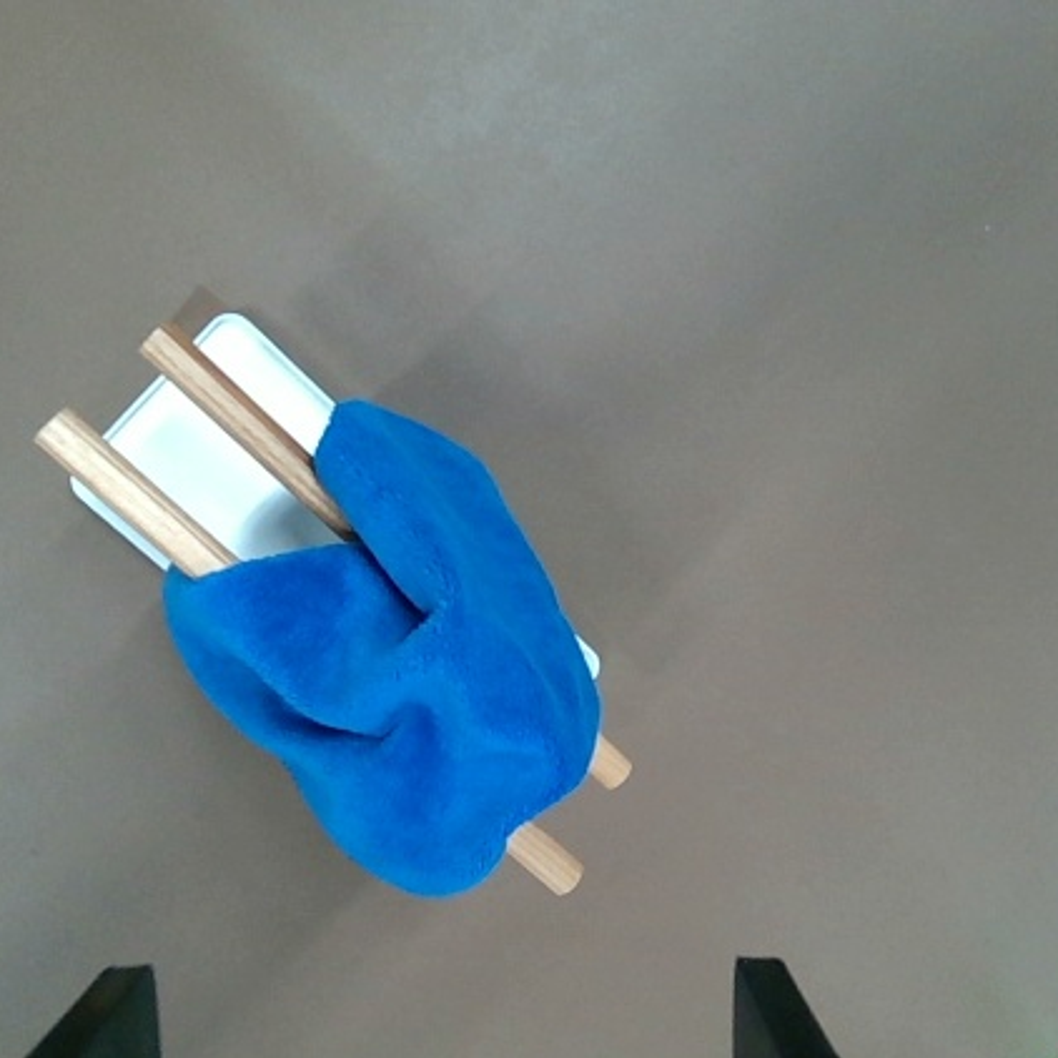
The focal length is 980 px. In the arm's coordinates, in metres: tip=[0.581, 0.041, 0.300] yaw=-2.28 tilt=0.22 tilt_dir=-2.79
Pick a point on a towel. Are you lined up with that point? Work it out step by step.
Towel: pixel (392, 663)
Going straight down, the gripper lands at: (391, 728)
Error right in the image ~ 0.000 m
Error up in the image ~ 0.023 m
Image right, in the arm's axes = (cos(yaw), sin(yaw)) = (cos(-2.28), sin(-2.28)) = (-0.651, -0.759)
Image up, in the arm's axes = (-sin(yaw), cos(yaw)) = (0.759, -0.651)
Move = error right * image right + error up * image up = 0.000 * (-0.651, -0.759) + 0.023 * (0.759, -0.651) = (0.017, -0.015) m
Target = tip + move = (0.581, 0.041) + (0.017, -0.015) = (0.598, 0.026) m
Distance to move = sqrt(0.017**2 + (-0.015)**2) = 0.023 m
Lined up (within 0.02 m)? 0.023 >= 0.02, so no
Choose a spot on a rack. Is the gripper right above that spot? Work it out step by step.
Rack: pixel (241, 404)
Going straight down, the gripper lands at: (391, 728)
Error right in the image ~ -0.043 m
Error up in the image ~ 0.100 m
Image right, in the arm's axes = (cos(yaw), sin(yaw)) = (cos(-2.28), sin(-2.28)) = (-0.651, -0.759)
Image up, in the arm's axes = (-sin(yaw), cos(yaw)) = (0.759, -0.651)
Move = error right * image right + error up * image up = -0.043 * (-0.651, -0.759) + 0.100 * (0.759, -0.651) = (0.104, -0.032) m
Target = tip + move = (0.581, 0.041) + (0.104, -0.032) = (0.685, 0.009) m
Distance to move = sqrt(0.104**2 + (-0.032)**2) = 0.109 m
Lined up (within 0.02 m)? 0.109 >= 0.02, so no
